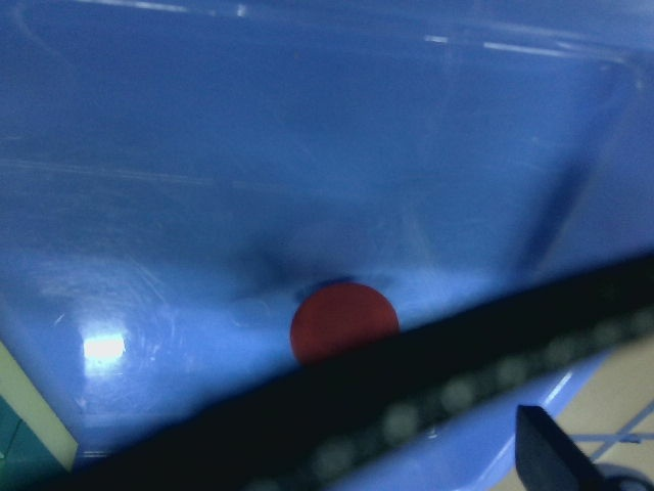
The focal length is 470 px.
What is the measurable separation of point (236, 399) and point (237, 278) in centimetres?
8.3

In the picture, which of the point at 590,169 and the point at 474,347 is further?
the point at 590,169

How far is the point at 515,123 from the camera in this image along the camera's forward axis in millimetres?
139

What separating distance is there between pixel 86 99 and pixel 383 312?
119mm

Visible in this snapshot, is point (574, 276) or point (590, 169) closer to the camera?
point (574, 276)

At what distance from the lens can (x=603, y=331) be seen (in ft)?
0.315

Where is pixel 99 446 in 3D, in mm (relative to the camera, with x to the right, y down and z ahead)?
(-112, 97, 227)

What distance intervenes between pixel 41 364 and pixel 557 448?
185mm

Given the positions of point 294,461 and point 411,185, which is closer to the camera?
point 294,461

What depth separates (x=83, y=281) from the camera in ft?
0.532

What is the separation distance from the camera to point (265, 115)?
0.128m

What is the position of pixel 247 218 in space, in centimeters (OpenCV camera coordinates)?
(-2.7, -0.8, 15.2)

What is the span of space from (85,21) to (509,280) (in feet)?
0.533

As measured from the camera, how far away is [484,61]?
125 millimetres

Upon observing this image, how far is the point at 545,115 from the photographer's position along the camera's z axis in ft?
0.454

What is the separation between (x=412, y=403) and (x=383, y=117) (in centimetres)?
7.9

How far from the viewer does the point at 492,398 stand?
90mm

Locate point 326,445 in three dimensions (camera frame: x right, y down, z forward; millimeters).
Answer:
(-1, 34, 80)

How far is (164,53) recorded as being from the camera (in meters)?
0.115

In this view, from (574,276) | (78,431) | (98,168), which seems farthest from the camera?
(78,431)

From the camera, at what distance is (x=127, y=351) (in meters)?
0.189

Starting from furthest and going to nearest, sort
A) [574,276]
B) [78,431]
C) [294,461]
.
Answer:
[78,431]
[574,276]
[294,461]

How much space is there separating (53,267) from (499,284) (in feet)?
0.531
